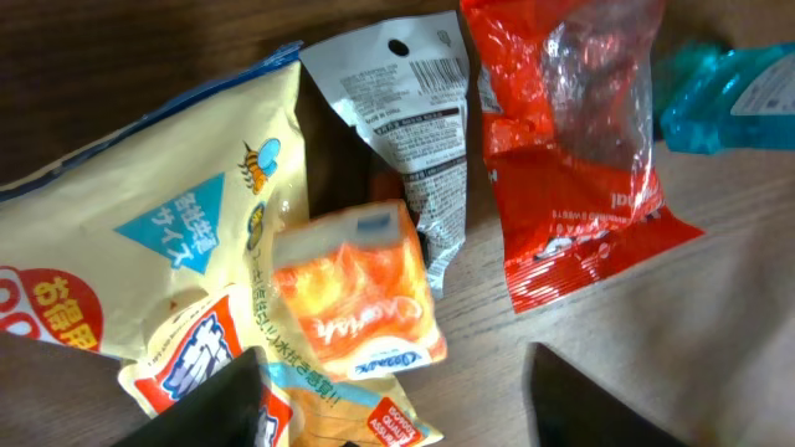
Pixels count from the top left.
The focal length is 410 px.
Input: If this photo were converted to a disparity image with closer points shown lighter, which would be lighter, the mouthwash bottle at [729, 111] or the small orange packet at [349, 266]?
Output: The small orange packet.
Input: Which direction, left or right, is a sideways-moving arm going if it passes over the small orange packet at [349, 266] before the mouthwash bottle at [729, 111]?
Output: Right.
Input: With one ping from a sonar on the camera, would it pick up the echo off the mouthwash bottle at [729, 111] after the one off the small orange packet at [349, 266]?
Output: Yes.
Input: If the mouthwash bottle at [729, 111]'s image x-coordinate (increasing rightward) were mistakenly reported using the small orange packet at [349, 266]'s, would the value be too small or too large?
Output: Too small.
